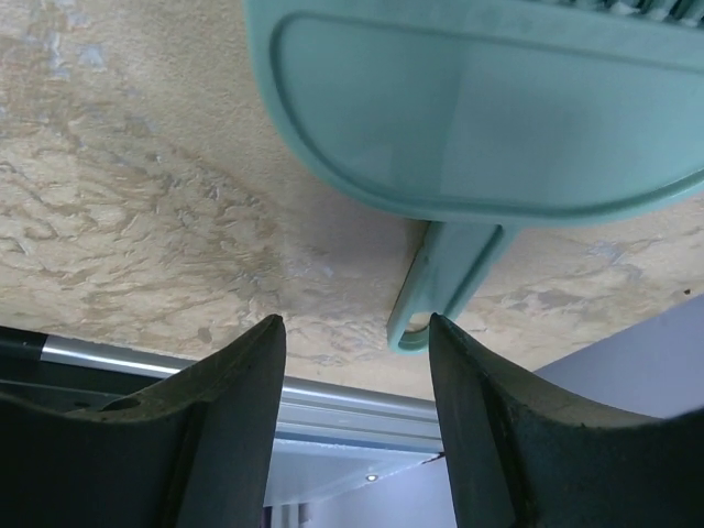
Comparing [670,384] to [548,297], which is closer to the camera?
[548,297]

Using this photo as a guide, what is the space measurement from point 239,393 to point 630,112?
0.10 meters

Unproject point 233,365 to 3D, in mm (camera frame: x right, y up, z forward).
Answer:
(-29, -21, 98)

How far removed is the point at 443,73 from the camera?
0.08 meters

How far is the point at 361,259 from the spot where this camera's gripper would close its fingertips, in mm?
25

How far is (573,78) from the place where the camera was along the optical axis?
0.08 meters

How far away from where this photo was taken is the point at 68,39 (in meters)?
0.08

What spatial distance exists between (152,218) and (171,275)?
26 millimetres

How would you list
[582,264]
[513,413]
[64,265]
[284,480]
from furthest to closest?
[284,480], [582,264], [64,265], [513,413]

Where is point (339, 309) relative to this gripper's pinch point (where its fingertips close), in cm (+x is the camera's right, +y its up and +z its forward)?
(-0.6, 0.4, 1.0)

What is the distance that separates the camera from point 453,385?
0.356 ft

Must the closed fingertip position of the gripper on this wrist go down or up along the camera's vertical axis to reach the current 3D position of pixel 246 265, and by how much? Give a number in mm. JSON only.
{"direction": "up", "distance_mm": 19}

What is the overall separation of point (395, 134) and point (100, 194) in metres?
0.07

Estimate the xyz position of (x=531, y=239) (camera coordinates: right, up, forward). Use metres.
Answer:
(0.053, 0.010, 0.134)

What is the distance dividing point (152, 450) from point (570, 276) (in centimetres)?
14.4

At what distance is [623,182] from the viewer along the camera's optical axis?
106mm

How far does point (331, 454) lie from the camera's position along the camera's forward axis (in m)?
0.29

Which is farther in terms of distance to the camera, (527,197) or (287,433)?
(287,433)

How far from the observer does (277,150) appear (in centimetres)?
10.0

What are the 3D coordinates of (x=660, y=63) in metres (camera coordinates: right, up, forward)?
(0.057, 0.040, 0.082)

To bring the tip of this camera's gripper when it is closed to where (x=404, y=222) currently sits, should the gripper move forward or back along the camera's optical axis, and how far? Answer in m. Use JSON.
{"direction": "back", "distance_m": 0.026}

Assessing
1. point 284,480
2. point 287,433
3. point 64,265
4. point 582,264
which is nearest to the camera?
point 64,265

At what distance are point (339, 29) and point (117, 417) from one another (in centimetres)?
7.0

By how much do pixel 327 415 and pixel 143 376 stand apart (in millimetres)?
102

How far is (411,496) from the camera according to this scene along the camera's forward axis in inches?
13.61

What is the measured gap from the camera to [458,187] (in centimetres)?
10.4
